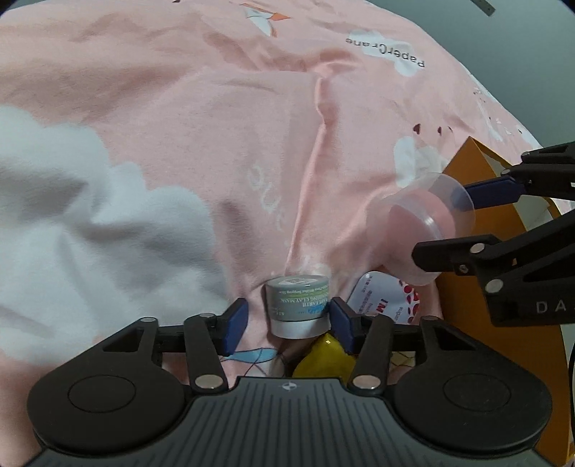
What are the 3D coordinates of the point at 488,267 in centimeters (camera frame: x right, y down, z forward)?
(8.2, 1.1, 8.8)

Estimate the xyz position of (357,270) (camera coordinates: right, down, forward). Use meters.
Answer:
(0.047, 0.021, 0.185)

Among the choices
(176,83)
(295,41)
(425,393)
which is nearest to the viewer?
(425,393)

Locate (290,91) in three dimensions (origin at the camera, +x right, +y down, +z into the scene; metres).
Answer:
(0.000, -0.123, 0.196)

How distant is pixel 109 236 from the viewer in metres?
0.10

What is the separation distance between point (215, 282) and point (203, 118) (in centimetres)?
9.1

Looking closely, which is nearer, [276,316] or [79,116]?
[79,116]

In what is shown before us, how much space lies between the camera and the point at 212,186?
13.2 centimetres

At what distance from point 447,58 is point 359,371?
2.360ft

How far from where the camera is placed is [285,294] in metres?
0.14

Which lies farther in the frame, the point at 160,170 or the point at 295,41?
the point at 295,41

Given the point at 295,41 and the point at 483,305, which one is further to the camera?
the point at 295,41

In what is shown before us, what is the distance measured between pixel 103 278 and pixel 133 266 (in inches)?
0.62

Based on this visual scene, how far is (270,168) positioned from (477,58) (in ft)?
7.08

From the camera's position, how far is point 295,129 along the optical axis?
0.620 ft

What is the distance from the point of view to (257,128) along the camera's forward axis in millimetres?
159

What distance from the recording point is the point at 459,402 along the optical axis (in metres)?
0.04

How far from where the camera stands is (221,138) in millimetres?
139

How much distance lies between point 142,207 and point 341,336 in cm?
10.7

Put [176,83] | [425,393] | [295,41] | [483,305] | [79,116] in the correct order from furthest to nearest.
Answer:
1. [295,41]
2. [483,305]
3. [176,83]
4. [79,116]
5. [425,393]

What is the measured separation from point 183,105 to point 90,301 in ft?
0.37

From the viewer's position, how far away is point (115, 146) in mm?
102

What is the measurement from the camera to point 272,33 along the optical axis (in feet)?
0.86
